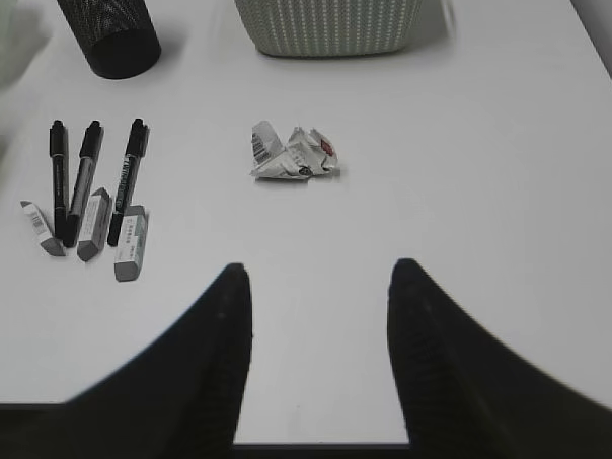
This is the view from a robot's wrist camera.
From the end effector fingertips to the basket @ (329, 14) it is 15.4 inches.
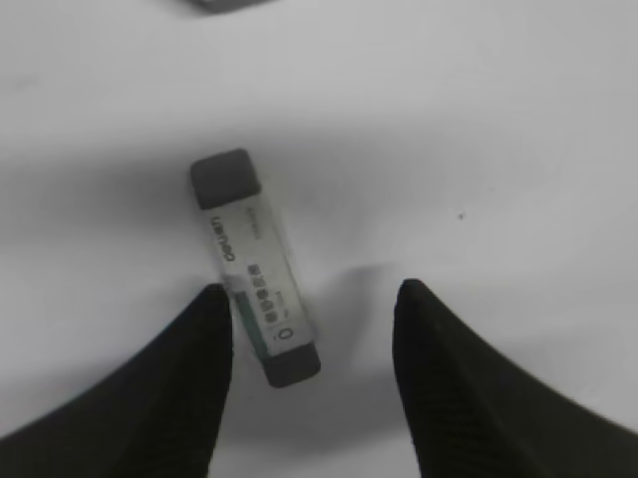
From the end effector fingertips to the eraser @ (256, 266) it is 0.8 inches.
